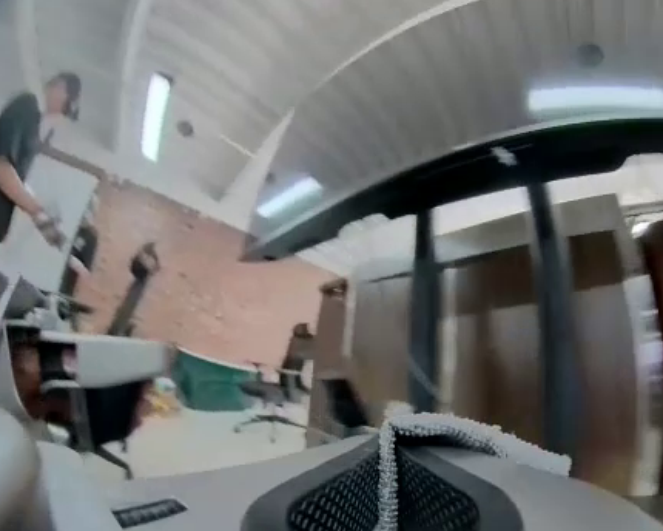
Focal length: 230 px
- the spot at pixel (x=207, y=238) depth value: 3.83 m
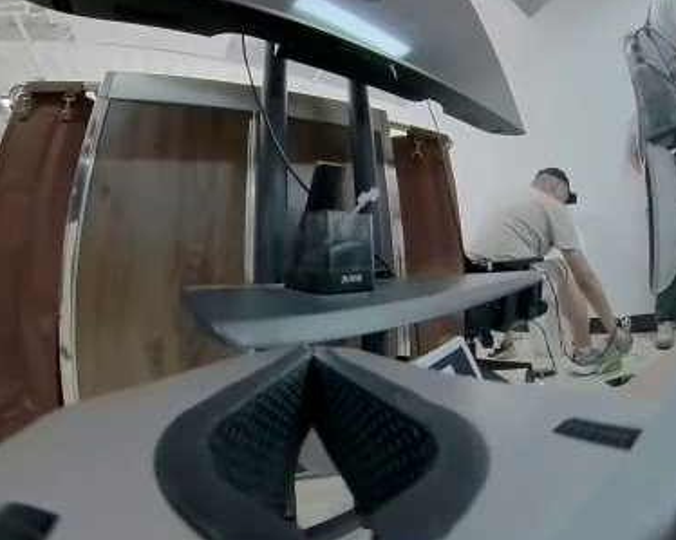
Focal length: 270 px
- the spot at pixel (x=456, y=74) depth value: 0.56 m
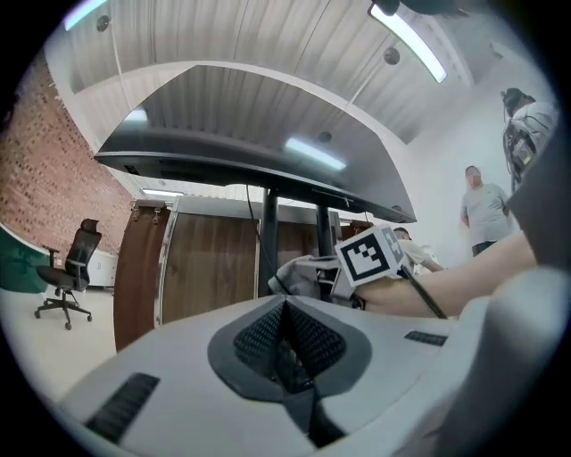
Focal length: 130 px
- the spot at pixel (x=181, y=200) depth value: 0.54 m
